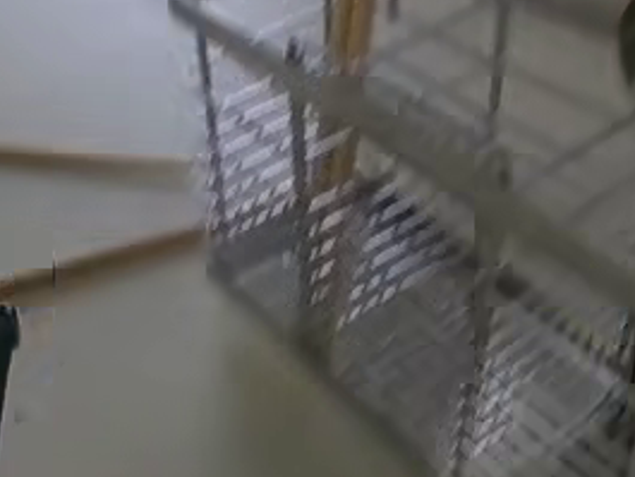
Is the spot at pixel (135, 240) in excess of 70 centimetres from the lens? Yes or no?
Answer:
no
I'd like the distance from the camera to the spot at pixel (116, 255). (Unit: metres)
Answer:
Close to 0.420 metres.
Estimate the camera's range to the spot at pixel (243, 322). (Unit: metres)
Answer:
Around 0.383 metres.
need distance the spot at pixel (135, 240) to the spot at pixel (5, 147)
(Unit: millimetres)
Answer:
~110 millimetres
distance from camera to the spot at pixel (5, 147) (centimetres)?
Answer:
Its depth is about 48.7 centimetres.
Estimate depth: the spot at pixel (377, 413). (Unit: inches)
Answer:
I'd say 13.3 inches.
